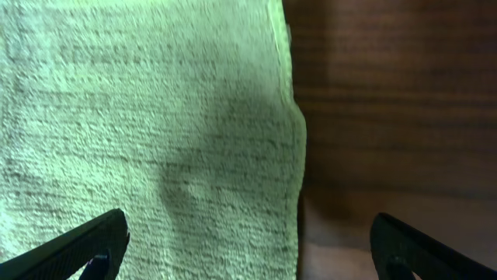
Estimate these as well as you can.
[INFO] L/R offset to the green cloth @ (152, 123): left 4.5 cm
[INFO] the green cloth @ (152, 123) above/below tool axis (wrist cam): up 2.7 cm
